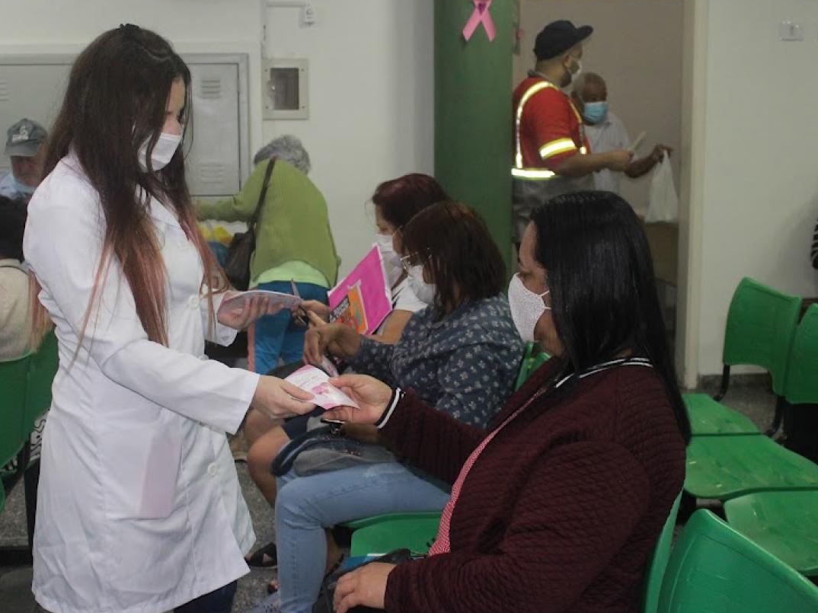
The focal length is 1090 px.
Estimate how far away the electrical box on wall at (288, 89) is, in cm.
587.9
